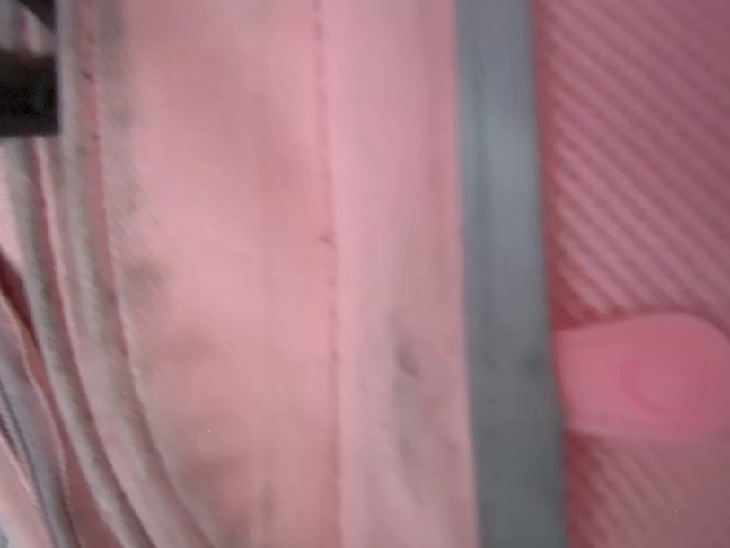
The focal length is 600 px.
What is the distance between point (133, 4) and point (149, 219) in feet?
0.09

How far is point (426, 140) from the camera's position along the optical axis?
0.239 ft

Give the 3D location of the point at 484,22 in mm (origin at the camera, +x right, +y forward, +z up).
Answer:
(12, 74, 25)

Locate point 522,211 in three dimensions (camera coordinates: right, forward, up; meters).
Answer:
(0.016, 0.070, 0.006)

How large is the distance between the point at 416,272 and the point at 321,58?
0.03 m

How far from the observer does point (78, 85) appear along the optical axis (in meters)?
0.08

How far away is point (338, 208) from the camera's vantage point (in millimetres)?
77

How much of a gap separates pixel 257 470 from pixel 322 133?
1.68 inches

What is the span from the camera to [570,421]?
6.9 centimetres

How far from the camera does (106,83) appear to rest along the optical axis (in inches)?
3.10

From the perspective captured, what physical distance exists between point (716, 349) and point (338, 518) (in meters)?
0.05

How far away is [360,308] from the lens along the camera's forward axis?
0.250ft

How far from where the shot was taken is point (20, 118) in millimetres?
79

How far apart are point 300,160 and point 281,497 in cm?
4.2

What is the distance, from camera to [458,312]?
71mm

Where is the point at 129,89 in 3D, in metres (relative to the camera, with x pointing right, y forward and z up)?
(-0.032, 0.079, 0.023)

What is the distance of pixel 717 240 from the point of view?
70mm
